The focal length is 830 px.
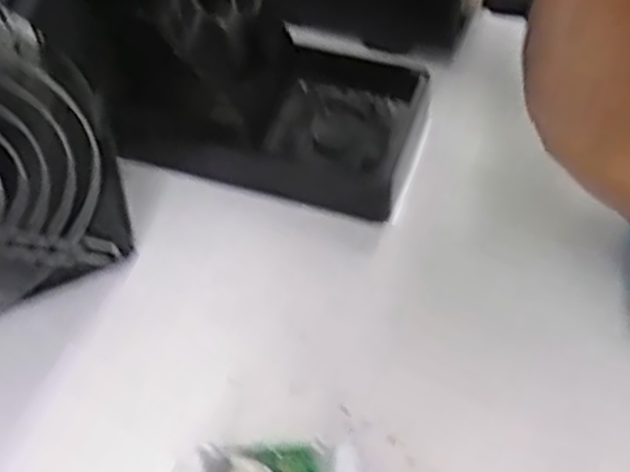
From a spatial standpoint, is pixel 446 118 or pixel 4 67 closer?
pixel 4 67

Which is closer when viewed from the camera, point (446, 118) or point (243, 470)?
point (243, 470)

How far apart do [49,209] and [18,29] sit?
7.1 centimetres

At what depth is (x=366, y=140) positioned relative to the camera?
0.36 meters

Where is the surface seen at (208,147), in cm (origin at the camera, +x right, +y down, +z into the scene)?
(-4.3, -3.6, 33.6)

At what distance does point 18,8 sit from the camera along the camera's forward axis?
221mm

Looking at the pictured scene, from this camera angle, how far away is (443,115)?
377 mm

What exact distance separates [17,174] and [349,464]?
0.454 ft

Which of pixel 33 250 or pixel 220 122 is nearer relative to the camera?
pixel 33 250

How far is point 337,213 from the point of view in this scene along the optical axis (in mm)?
339

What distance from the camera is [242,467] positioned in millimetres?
260

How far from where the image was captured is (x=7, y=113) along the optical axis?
0.774ft

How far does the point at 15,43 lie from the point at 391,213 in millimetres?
167

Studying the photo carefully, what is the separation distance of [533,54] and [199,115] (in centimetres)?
13.2

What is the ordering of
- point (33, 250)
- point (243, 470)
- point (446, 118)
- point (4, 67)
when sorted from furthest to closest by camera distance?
point (446, 118)
point (33, 250)
point (243, 470)
point (4, 67)

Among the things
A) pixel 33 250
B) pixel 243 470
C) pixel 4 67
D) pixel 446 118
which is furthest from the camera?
pixel 446 118

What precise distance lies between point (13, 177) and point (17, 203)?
0.040 ft

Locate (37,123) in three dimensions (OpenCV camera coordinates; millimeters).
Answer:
(-83, -34, 244)

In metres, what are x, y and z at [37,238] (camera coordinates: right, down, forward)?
(-0.096, 0.001, 0.284)

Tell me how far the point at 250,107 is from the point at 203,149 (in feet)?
0.09

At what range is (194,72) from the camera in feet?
1.03

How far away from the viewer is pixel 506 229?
0.34 meters

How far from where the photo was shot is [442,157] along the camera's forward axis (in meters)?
0.36
